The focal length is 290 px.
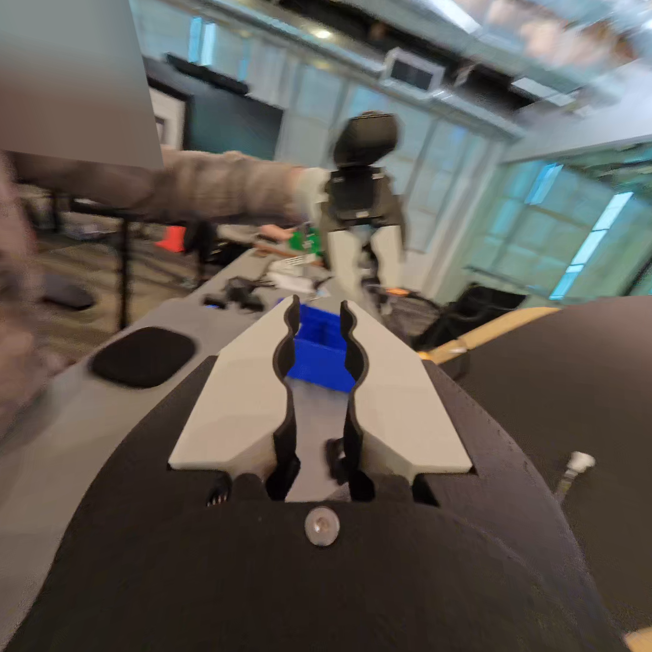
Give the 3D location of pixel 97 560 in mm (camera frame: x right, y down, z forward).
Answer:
(-39, 40, 47)

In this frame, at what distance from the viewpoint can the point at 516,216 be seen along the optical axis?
16.476 ft

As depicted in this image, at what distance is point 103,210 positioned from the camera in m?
0.637

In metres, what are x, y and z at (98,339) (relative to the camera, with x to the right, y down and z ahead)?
(-1.344, 0.083, 1.664)

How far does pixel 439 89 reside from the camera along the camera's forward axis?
149.94 inches

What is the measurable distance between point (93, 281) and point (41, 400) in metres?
2.411

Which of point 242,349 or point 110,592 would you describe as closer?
point 110,592

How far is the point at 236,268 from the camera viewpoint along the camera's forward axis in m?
1.412

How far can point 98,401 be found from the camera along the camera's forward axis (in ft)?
1.360

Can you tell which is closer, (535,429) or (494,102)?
(535,429)

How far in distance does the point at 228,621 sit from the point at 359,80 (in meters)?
5.734

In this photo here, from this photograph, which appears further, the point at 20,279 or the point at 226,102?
the point at 226,102

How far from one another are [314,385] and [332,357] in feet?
0.281

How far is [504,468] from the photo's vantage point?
2.48 inches

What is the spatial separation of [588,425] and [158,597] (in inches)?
14.62

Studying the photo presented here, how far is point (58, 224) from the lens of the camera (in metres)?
2.827

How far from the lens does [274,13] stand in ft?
11.335
